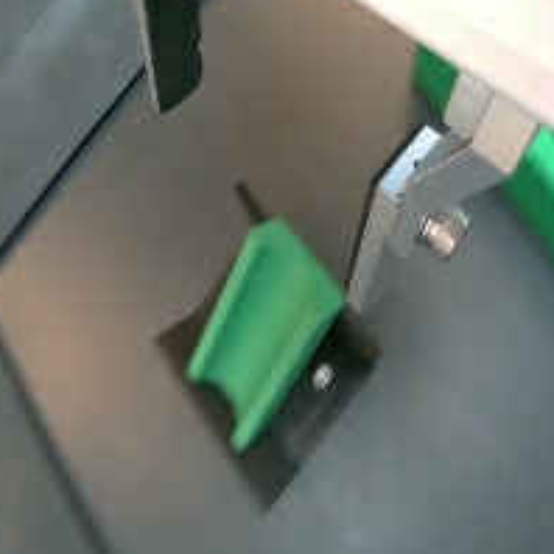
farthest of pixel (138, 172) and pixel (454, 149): Pixel (138, 172).
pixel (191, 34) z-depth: 5.9 in.
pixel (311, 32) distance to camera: 14.9 in.
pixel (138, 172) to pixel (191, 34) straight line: 10.0 in.
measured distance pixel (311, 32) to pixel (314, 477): 10.8 in.
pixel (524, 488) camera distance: 11.8 in.
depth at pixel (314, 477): 12.6 in.
